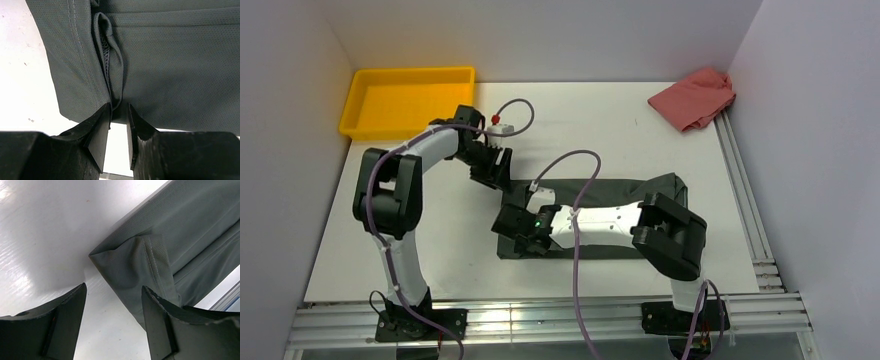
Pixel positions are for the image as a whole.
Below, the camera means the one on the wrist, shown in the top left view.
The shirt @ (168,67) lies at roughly 12.8 centimetres from the camera.
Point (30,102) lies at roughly 19.4 centimetres from the camera.
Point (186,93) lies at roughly 13.2 centimetres from the camera.
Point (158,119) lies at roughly 14.5 centimetres from the camera.
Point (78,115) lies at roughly 16.3 centimetres from the camera.
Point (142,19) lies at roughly 11.8 centimetres from the camera.
